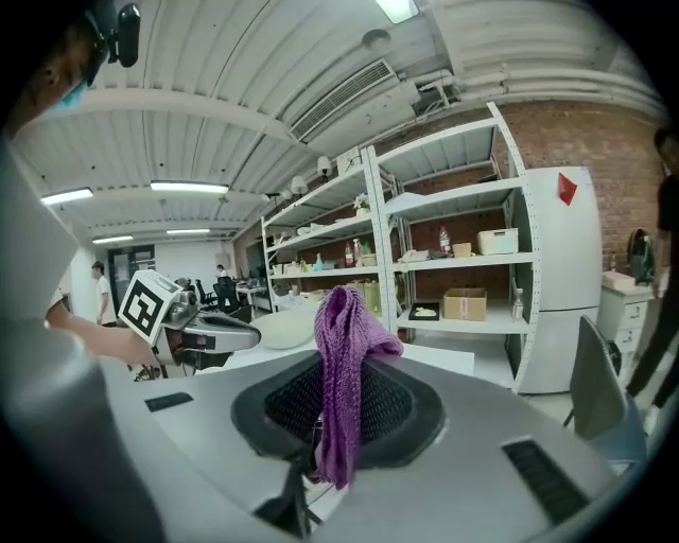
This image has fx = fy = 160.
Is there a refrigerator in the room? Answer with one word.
Yes
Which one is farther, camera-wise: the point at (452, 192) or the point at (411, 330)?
Probably the point at (411, 330).
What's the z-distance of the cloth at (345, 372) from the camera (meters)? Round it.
Roughly 0.08 m.
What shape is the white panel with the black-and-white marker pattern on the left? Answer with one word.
Square
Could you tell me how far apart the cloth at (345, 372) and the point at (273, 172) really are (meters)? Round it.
Best guess: 3.43 m.
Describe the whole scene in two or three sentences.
A gripper in the foreground holds up a purple cloth in a workshop or office-like room. Behind it are metal shelves with bottles, boxes and other items, next to a pale fridge and a brick wall. A few people are around the room, and long lights hang from the white ceiling.
